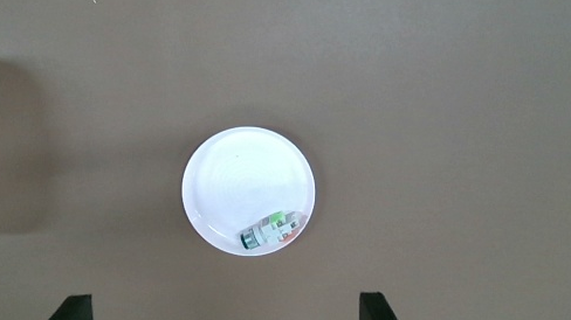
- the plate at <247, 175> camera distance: 64 cm
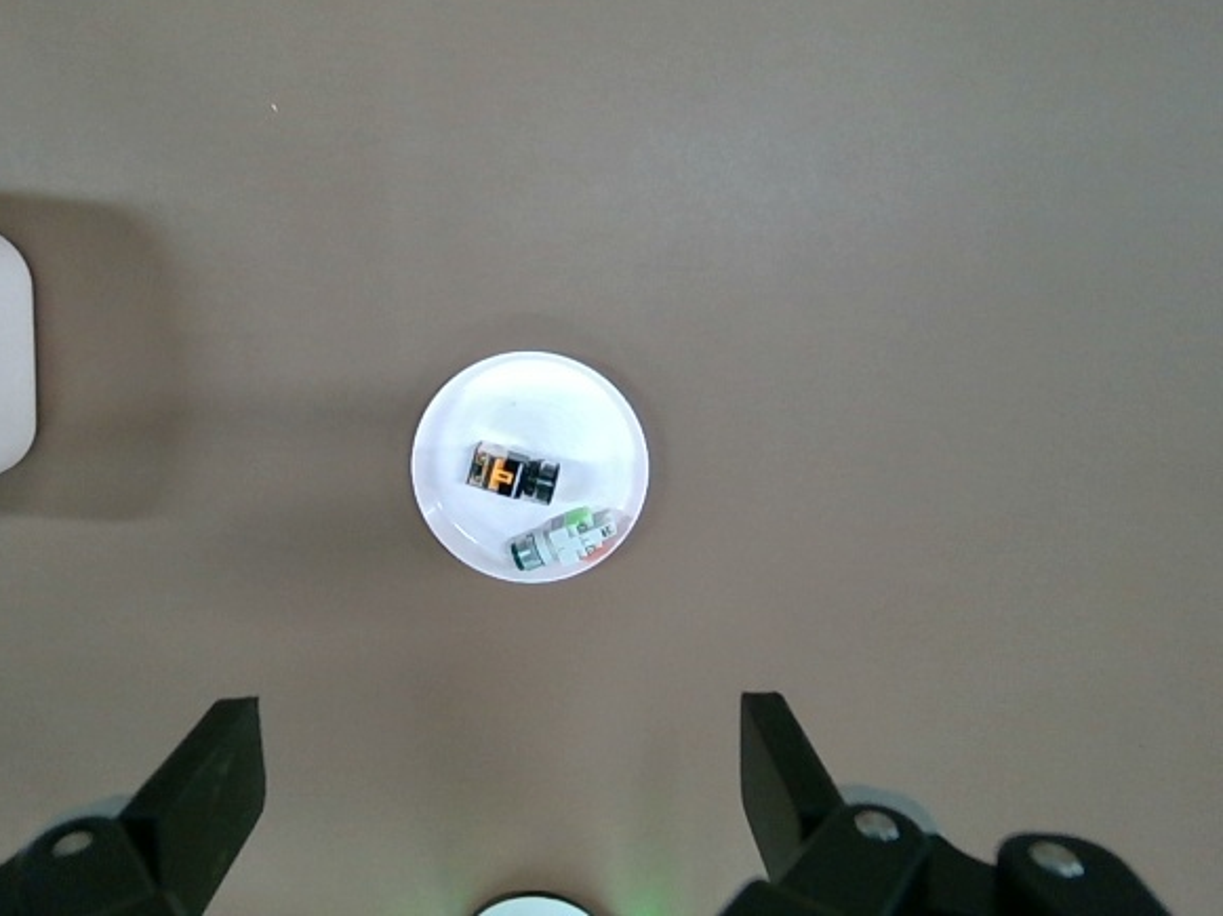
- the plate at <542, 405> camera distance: 64 cm
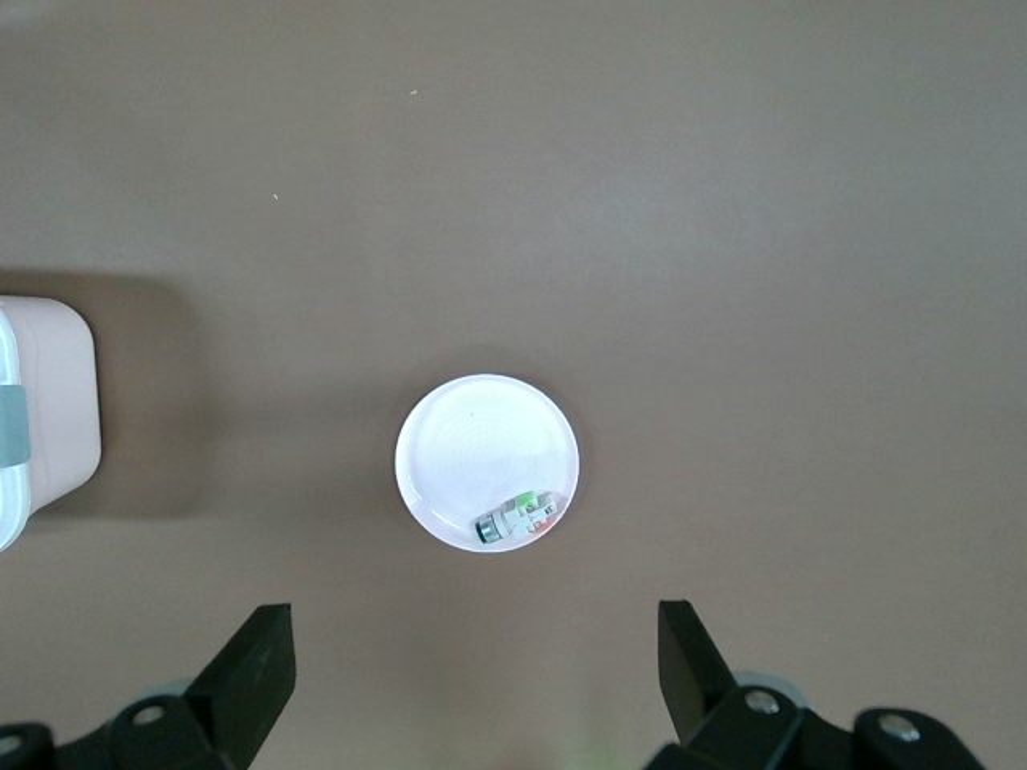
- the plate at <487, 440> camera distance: 63 cm
